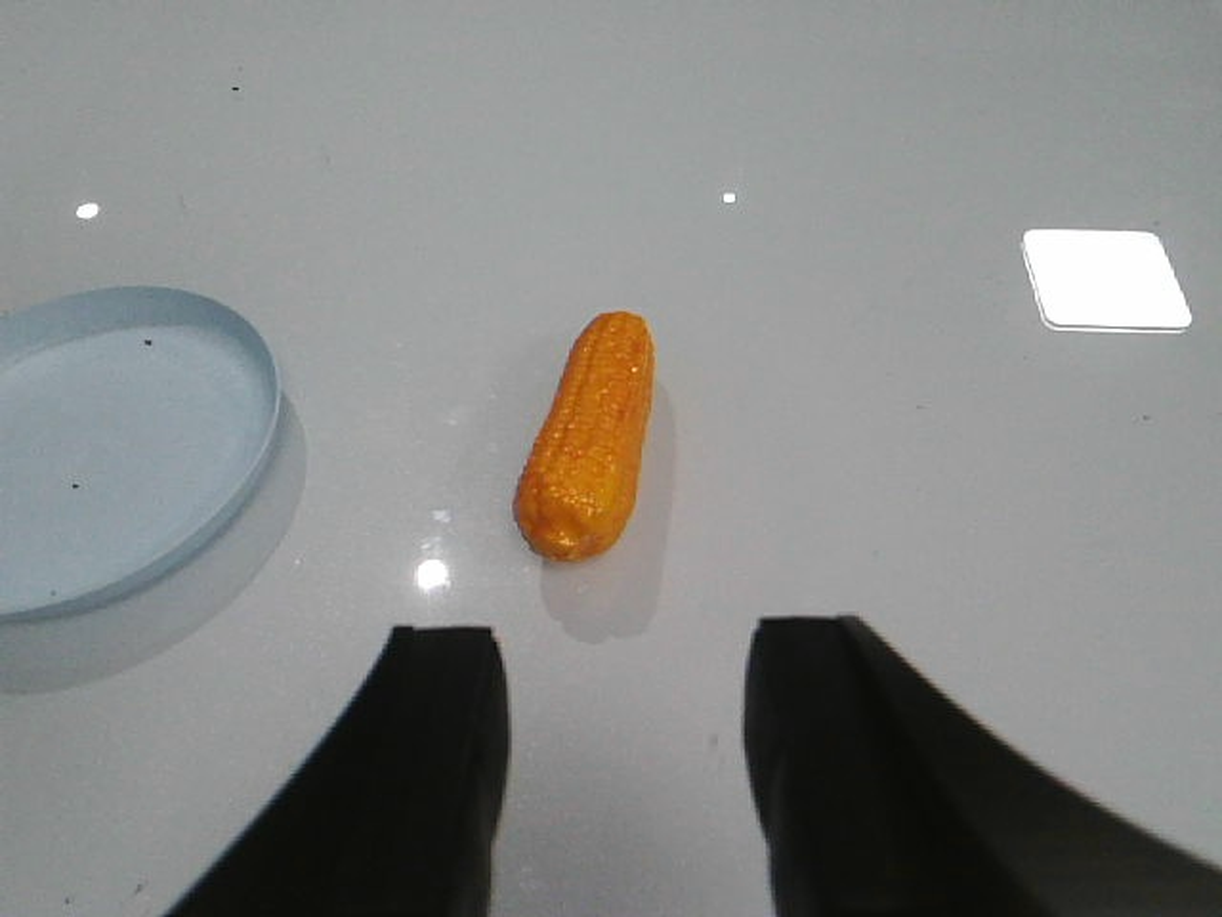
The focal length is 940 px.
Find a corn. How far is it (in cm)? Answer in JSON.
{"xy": [575, 501], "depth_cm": 36.0}
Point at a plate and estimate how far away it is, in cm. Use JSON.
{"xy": [138, 390], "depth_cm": 45.6}
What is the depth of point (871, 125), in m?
0.58
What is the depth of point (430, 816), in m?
0.08
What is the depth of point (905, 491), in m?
0.41
